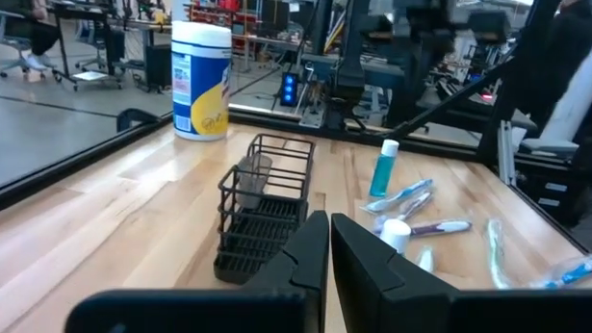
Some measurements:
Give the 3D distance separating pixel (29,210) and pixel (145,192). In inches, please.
My estimate is 5.2in.
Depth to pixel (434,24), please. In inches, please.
Looks like 15.2in.
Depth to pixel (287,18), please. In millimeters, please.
Approximately 4141mm.
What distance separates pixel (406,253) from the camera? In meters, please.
0.399m from the camera.
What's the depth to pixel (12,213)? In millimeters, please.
376mm.
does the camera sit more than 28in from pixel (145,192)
no
